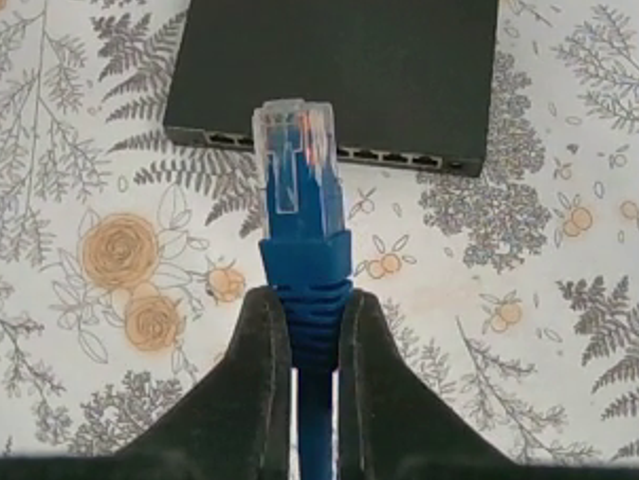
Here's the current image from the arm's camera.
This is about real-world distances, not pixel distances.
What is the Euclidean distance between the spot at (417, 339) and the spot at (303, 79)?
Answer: Close to 13.9 centimetres.
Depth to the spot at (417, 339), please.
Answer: About 39.3 centimetres.
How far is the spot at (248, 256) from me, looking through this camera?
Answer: The spot at (248, 256) sits about 41.1 centimetres away.
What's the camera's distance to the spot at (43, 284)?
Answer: About 41.4 centimetres from the camera.
